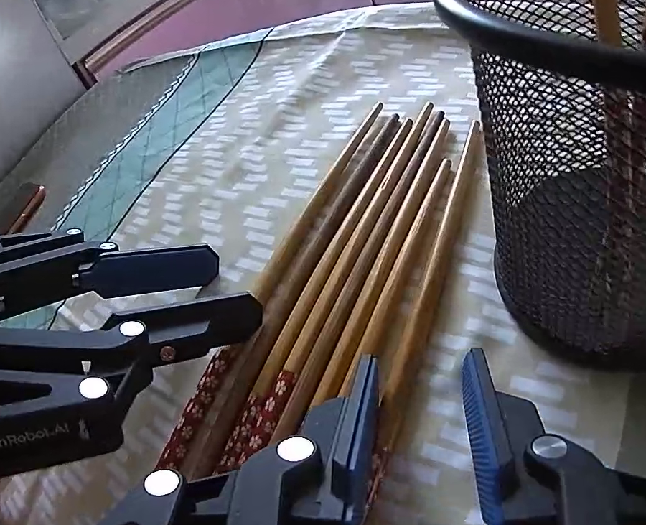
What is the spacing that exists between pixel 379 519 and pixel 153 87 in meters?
0.412

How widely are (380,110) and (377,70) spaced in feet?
0.151

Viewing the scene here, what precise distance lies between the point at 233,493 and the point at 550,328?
0.093 metres

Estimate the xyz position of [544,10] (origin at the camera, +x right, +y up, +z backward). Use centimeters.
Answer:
(5.5, 6.8, -9.2)

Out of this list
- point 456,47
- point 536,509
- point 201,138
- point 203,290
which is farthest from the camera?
point 201,138

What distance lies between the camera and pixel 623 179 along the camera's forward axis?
0.201 ft

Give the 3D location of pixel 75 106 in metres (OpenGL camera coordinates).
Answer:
(-0.308, 0.179, -0.447)

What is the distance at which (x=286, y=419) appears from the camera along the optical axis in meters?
0.131

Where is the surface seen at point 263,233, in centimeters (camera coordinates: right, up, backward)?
(-2.7, 1.3, -19.6)

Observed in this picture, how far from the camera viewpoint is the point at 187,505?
0.070 m

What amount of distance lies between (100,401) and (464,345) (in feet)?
0.341

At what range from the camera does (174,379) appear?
165 mm

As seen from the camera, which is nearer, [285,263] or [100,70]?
[285,263]

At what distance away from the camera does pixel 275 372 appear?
0.144 m

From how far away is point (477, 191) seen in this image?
6.47 inches

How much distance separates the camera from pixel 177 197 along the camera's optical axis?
0.244 meters

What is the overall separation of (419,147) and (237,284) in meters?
0.099

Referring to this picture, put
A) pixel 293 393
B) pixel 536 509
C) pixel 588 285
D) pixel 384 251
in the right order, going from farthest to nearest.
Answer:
pixel 384 251
pixel 293 393
pixel 588 285
pixel 536 509

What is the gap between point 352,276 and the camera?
156 mm

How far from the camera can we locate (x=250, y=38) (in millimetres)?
338

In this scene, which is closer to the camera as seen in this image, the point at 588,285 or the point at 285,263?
the point at 588,285

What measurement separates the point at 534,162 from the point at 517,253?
36mm

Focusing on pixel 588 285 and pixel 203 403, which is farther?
pixel 203 403
